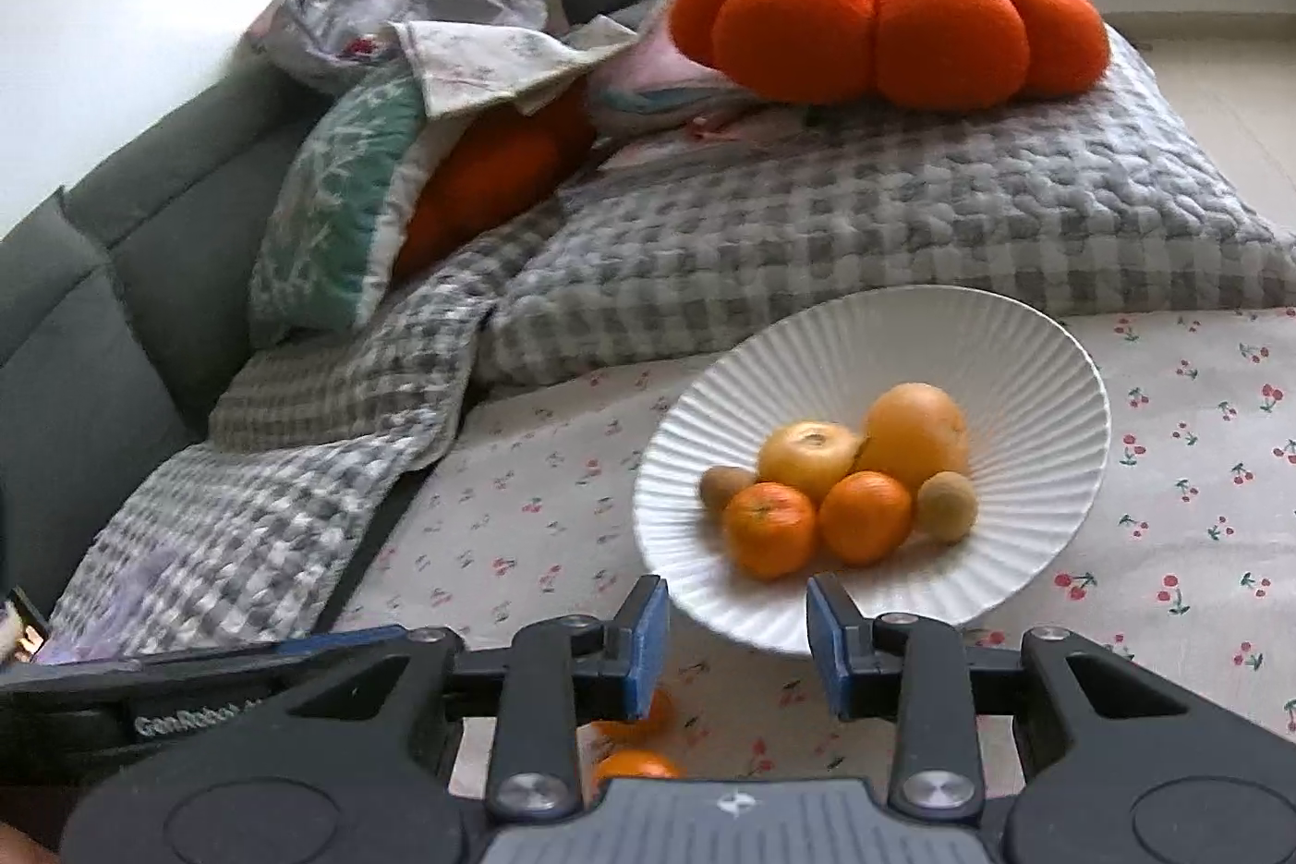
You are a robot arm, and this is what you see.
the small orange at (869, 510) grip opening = 0.037 metres
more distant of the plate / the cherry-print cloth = the plate
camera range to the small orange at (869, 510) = 0.258 metres
